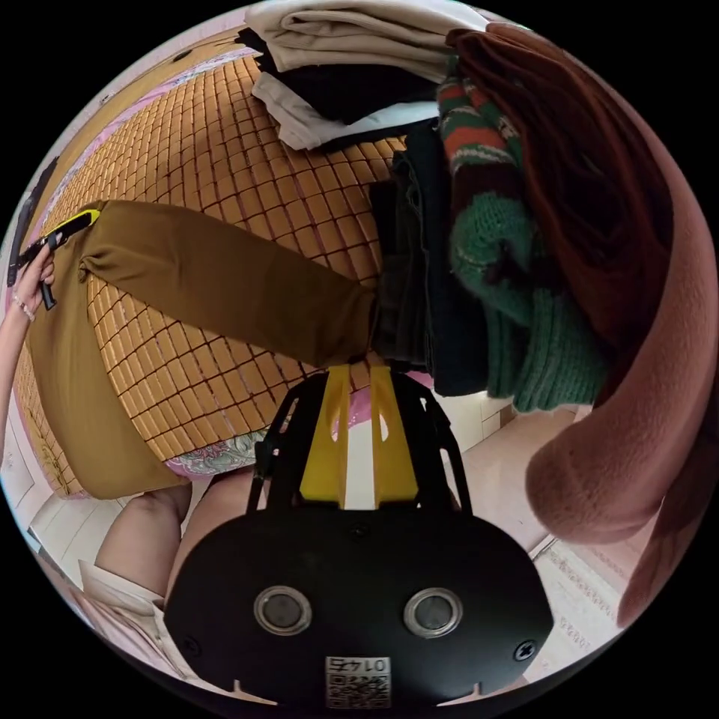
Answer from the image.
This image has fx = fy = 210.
| the point at (266, 416) vs the point at (400, 263) nearer | The point at (400, 263). |
| farther object (the point at (436, 313) | the point at (358, 237)) | The point at (358, 237). |
| the point at (193, 258) z-depth | 0.17m. |
| direct distance the point at (436, 313)–the point at (296, 255) | 0.15m. |
| camera range to the point at (390, 273) | 0.17m. |
| the point at (296, 255) observed depth | 0.19m. |
| distance from the point at (390, 273) to the point at (193, 258) | 0.21m. |
